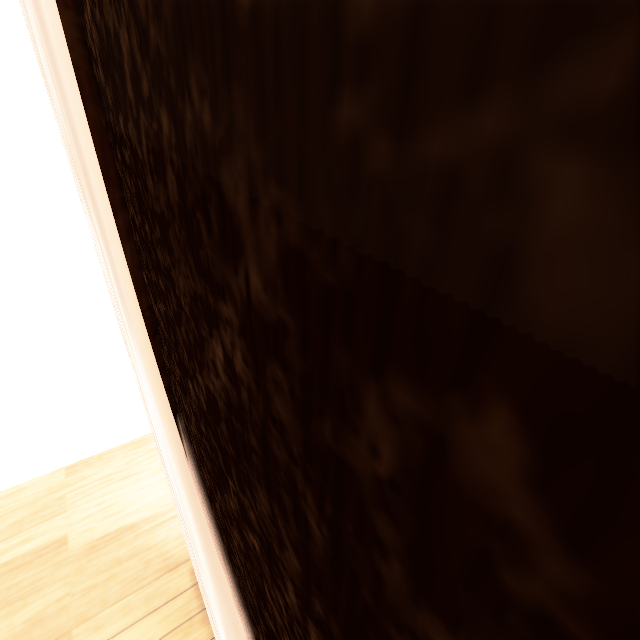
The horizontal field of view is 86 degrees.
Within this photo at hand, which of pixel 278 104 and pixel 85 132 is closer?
pixel 85 132

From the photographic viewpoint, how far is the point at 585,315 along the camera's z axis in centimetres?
8.8

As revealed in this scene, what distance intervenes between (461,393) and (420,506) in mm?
76

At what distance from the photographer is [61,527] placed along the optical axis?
1981mm

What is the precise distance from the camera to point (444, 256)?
0.391ft

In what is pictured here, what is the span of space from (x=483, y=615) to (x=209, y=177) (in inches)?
13.55

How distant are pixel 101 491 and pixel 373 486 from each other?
2.636m

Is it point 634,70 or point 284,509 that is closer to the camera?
point 634,70

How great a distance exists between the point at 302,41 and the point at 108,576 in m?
2.469

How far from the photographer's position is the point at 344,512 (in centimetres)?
24.6

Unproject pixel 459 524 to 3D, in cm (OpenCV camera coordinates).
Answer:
(6.1, 8.9, 14.8)

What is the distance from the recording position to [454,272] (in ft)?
0.385

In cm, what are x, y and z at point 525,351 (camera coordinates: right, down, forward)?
(6.3, 1.0, 10.4)

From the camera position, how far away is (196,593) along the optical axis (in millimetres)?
1746

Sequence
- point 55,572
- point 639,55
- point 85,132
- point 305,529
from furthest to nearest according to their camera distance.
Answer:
point 55,572
point 305,529
point 639,55
point 85,132

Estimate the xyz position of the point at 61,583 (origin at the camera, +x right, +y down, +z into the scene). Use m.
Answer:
(-1.337, 1.362, 1.754)

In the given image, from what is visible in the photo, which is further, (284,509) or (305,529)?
(284,509)

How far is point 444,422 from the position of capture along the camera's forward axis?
14.0cm

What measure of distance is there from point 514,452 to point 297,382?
16.3 centimetres

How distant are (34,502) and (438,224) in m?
2.918

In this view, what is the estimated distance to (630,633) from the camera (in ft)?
0.326

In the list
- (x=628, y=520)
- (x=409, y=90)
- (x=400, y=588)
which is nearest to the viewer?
(x=628, y=520)

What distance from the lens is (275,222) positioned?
219 mm
